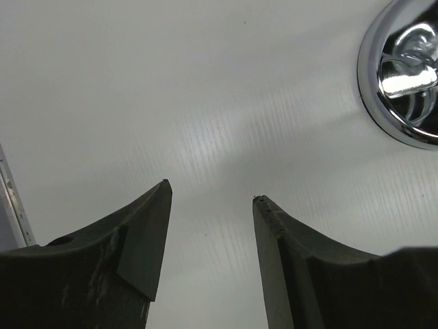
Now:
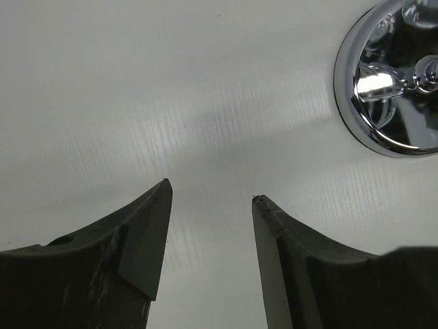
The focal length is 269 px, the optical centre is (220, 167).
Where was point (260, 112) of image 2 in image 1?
[286, 113]
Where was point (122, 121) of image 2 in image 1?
[163, 132]
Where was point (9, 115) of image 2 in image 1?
[76, 134]
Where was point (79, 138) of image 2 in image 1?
[130, 148]
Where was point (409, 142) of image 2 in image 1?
out of view
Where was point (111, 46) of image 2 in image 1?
[151, 68]
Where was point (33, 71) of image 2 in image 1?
[93, 97]
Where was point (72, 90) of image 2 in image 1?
[123, 109]
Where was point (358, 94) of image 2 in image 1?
[382, 88]
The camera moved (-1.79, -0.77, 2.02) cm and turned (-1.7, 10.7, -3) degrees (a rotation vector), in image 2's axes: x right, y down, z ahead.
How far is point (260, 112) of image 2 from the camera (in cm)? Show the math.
Same point in image 1: (286, 113)
Lens distortion: small
Corrected for the turn = (286, 113) rotated by (1.7, -10.7, 3) degrees = (238, 108)
Disparity in x = 238 - 260 = -22 px
Pixels from centre = 238 - 220 = 18 px
Depth = (focal length × move right - pixels from centre × move ahead) / disparity = (269 × (-1.79) - 18 × 2.02) / (-22) = (-481.51 - 36.36) / (-22) = -517.87 / (-22) = 23.5 cm
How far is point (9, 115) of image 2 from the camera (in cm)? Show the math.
Same point in image 1: (76, 134)
Lens distortion: small
Corrected for the turn = (76, 134) rotated by (1.7, -10.7, 3) degrees = (5, 111)
Disparity in x = 5 - 9 = -4 px, too small to triangulate
Depth by eye ≈ 22.6 cm
